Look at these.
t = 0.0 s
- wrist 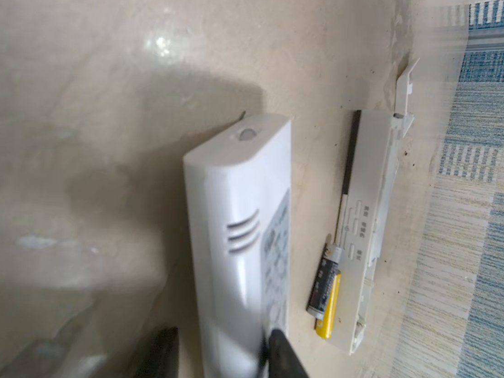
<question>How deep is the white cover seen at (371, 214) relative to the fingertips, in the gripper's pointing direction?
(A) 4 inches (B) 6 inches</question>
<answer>A</answer>
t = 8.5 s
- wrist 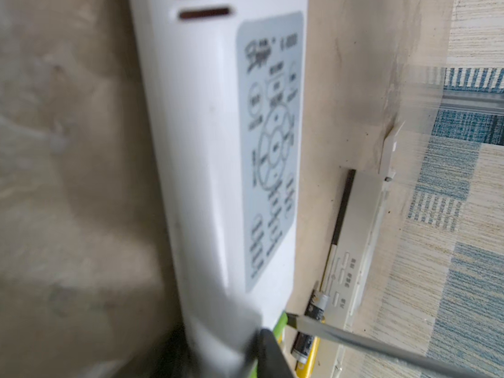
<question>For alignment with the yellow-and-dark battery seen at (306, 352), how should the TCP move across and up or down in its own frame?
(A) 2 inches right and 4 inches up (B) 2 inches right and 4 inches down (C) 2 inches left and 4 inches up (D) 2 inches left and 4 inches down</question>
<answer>B</answer>
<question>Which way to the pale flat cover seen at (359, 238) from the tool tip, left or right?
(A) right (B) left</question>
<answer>A</answer>
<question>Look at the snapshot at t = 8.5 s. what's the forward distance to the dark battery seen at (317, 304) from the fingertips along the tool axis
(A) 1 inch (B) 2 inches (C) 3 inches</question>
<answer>C</answer>
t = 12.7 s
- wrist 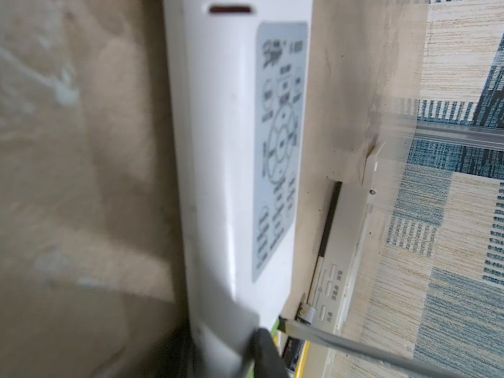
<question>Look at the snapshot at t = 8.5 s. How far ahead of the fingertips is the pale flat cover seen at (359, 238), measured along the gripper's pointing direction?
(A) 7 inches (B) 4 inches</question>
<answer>B</answer>
